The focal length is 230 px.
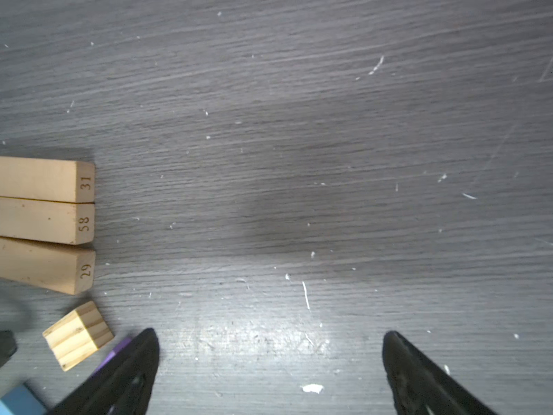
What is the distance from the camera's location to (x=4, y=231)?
151mm

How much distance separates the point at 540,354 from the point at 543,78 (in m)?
0.14

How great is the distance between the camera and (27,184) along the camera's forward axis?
14.7cm

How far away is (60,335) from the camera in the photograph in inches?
5.84

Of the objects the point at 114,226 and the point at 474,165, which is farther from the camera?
the point at 114,226

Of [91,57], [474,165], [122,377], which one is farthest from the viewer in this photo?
[91,57]

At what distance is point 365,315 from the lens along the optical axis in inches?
5.64

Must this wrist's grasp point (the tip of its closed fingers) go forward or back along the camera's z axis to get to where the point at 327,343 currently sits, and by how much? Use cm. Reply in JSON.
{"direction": "forward", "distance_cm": 5.2}

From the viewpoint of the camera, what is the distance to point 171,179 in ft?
0.50

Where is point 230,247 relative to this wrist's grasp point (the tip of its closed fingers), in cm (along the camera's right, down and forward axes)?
(-2.7, -2.6, 5.6)

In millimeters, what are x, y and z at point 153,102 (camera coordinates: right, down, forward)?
(-81, -64, 151)

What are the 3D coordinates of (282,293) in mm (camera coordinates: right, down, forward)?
(4, 51, 148)

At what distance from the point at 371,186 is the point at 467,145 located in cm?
5.7

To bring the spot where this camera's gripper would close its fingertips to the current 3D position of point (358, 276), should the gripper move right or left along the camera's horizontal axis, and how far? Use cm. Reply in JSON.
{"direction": "right", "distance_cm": 5.3}

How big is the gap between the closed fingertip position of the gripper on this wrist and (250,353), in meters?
0.07

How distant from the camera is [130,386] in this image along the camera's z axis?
75mm

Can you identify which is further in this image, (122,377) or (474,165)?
(474,165)

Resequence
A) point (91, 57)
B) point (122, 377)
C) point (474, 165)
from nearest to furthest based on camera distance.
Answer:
point (122, 377)
point (474, 165)
point (91, 57)

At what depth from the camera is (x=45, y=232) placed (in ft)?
0.48

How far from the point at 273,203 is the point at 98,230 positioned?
0.12 m

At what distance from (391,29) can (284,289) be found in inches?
6.22

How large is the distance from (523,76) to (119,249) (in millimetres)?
263

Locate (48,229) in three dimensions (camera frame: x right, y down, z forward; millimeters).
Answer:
(-147, 13, 147)

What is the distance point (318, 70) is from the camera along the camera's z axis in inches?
5.53

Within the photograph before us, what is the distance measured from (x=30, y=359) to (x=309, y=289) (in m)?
0.21

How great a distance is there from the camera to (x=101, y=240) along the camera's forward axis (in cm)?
15.9
